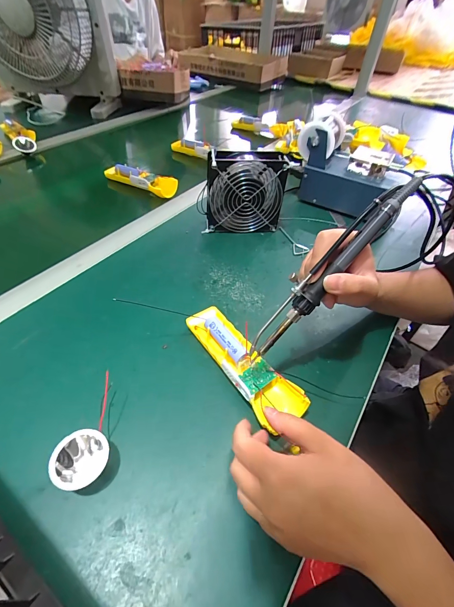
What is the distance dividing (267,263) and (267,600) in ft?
1.222

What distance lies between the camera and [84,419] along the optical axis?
29.8cm

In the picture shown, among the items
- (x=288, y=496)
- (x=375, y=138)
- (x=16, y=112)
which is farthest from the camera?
(x=16, y=112)

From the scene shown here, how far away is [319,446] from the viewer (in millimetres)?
227

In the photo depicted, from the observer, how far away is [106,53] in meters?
0.779

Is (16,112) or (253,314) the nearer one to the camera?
(253,314)

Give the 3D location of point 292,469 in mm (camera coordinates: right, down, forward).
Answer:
(45, 116, 207)

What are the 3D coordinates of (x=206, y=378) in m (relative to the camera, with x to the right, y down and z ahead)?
(-0.022, 0.083, 0.330)

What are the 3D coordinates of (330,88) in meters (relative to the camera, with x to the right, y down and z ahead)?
(0.405, -0.841, 1.168)

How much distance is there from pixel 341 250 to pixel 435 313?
0.678 ft

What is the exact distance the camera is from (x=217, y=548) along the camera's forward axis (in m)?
0.233

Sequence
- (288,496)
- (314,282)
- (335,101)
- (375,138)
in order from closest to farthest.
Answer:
(288,496) → (314,282) → (375,138) → (335,101)

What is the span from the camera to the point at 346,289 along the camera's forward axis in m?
0.257

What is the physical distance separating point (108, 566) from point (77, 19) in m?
1.056

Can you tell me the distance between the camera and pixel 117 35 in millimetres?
1250

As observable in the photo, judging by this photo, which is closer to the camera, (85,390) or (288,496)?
(288,496)

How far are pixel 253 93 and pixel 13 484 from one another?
4.275ft

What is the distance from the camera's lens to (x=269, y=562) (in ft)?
0.751

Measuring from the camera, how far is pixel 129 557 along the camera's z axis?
0.226 m

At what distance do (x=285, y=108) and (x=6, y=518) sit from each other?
1.484 meters

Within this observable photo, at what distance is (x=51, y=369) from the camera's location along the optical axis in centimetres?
32.5

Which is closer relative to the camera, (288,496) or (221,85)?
(288,496)

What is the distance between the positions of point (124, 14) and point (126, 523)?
1647mm
